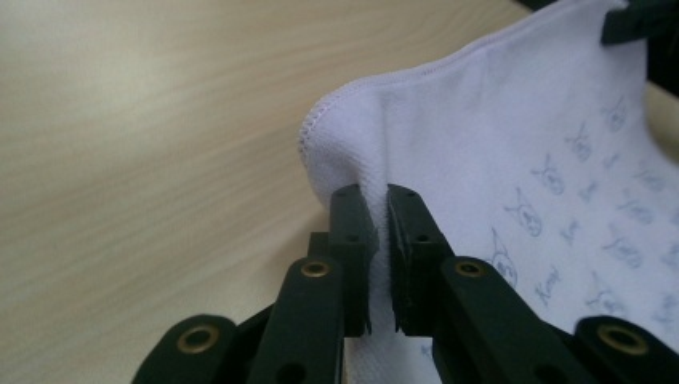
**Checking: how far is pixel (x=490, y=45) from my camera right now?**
About 0.216 metres.

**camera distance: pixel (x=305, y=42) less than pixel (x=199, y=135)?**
No.

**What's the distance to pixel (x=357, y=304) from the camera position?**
About 0.079 metres.

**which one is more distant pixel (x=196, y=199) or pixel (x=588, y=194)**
Pixel (x=588, y=194).

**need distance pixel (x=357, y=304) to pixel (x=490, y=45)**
About 0.202 metres.

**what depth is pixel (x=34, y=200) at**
About 0.137 metres.

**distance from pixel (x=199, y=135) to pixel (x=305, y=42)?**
About 0.132 metres.

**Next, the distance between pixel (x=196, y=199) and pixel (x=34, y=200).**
About 0.060 metres.

